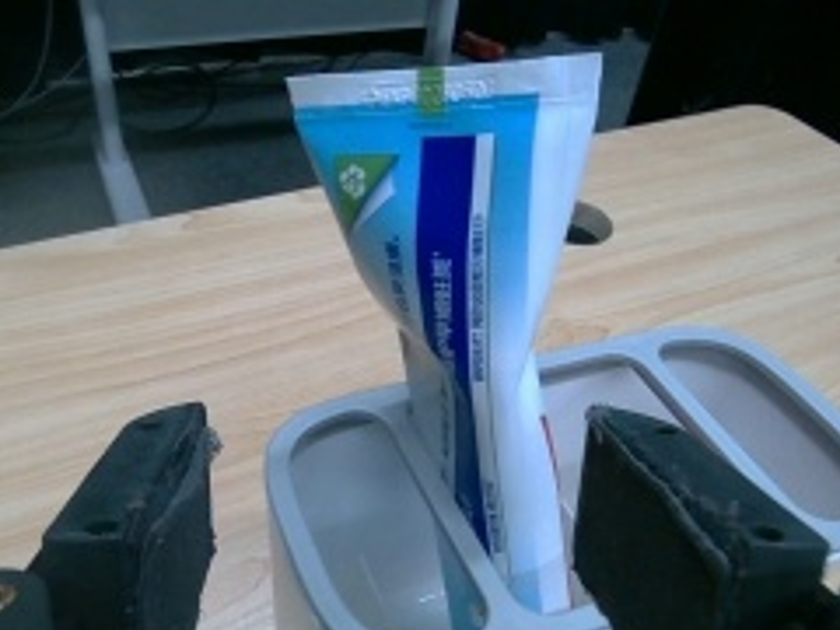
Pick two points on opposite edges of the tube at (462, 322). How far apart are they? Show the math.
True size ≈ 9.5 cm
Edge pixels: (444, 69), (478, 533)
Size in the image = sqrt((478 - 444)^2 + (533 - 69)^2) = 465 px
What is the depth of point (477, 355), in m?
0.142
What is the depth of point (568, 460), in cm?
22.3
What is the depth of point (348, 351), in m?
0.371
